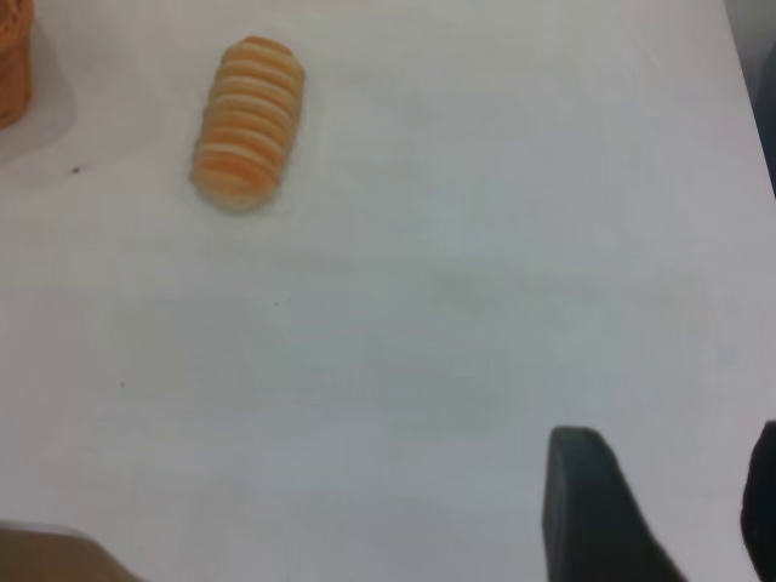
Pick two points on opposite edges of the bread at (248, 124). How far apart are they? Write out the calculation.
True size ≈ 6.2 cm
Edge pixels: (206, 112), (293, 137)
Apparent size = sqrt((293 - 206)^2 + (137 - 112)^2) = 91 px
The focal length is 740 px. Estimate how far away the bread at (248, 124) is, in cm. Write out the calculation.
Distance from the camera = focal length * true size / apparent size = 740 * 6.2 / 91 = 50.4 cm
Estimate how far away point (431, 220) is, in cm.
53.0
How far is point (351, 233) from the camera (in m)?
0.52
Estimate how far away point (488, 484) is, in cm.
43.5
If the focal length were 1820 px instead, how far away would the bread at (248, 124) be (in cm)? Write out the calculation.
Distance from the camera = focal length * true size / apparent size = 1820 * 6.2 / 91 = 124.0 cm
